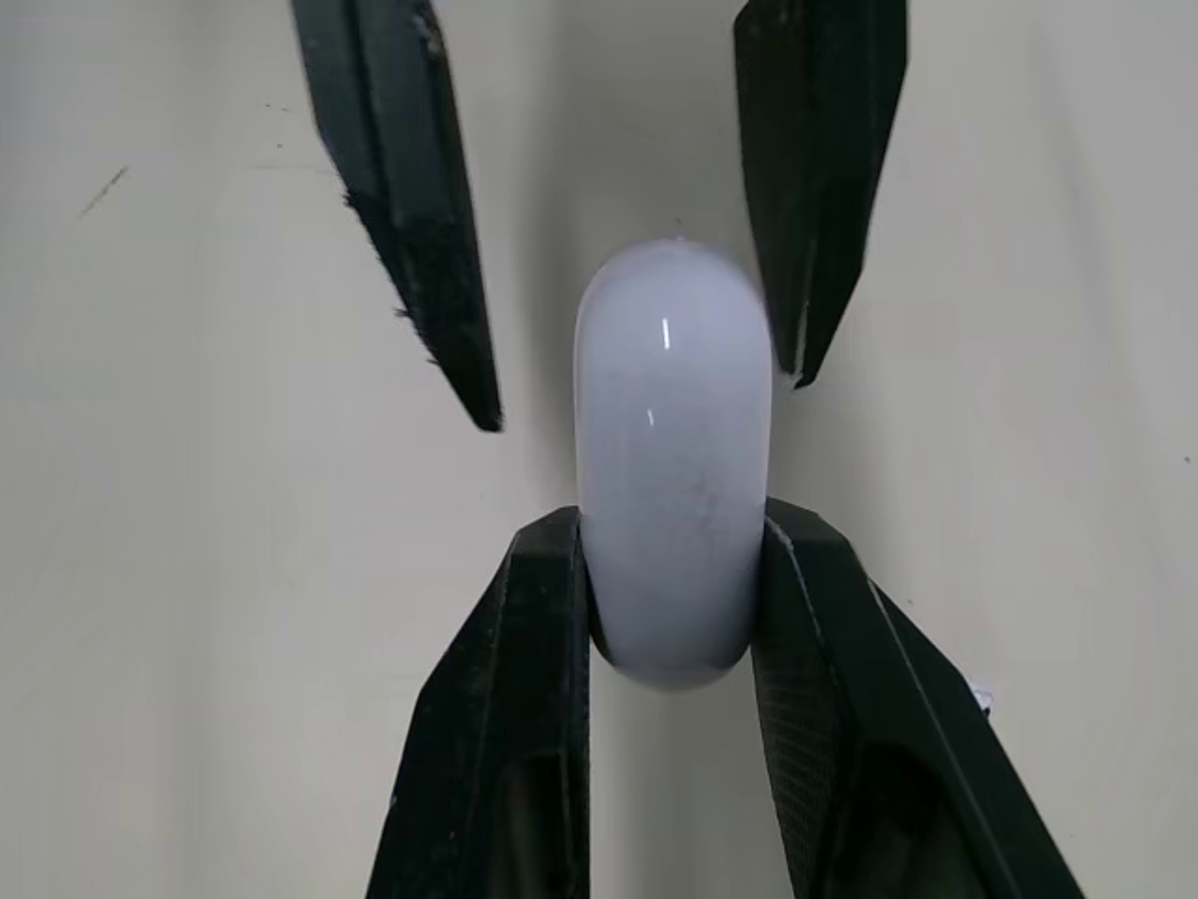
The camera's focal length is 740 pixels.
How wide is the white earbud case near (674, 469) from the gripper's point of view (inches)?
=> 0.8 in
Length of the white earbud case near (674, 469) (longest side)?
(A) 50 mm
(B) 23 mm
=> A
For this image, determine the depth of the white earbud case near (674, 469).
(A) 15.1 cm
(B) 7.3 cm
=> B
